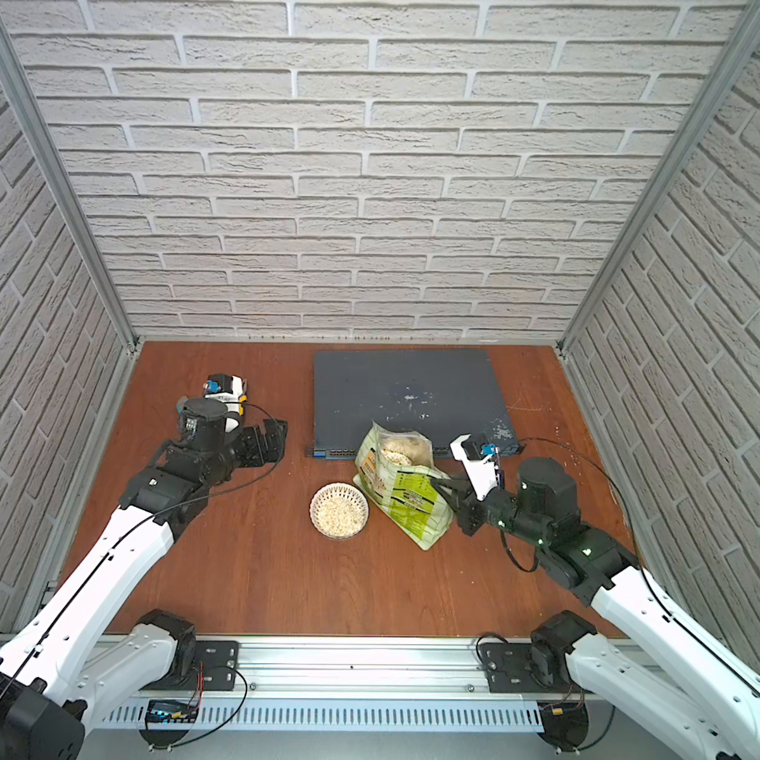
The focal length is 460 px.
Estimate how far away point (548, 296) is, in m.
1.163
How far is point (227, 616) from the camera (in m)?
0.811
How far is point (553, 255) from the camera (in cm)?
107.0
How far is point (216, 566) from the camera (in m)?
0.863
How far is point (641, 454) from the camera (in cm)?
98.2
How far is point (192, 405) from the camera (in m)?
0.590
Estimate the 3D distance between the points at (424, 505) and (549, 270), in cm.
67.1
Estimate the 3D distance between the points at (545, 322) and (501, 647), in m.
0.814
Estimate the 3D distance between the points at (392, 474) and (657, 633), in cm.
39.7
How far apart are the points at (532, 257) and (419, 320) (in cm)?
30.6
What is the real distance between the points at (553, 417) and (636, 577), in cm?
60.6
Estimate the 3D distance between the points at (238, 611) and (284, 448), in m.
0.334
